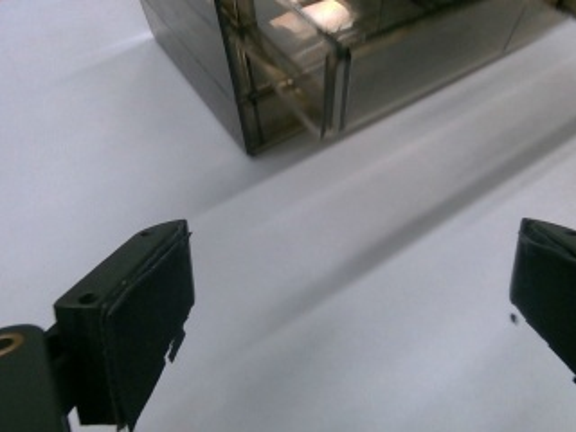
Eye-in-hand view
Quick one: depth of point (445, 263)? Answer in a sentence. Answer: Point (445, 263) has a depth from the camera of 7 inches.
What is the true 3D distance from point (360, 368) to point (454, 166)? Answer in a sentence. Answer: The segment joining point (360, 368) and point (454, 166) has a length of 4 inches.
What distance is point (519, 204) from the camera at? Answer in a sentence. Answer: Along the camera's viewing axis, point (519, 204) is 7 inches out.
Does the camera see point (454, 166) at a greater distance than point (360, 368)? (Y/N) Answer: Y
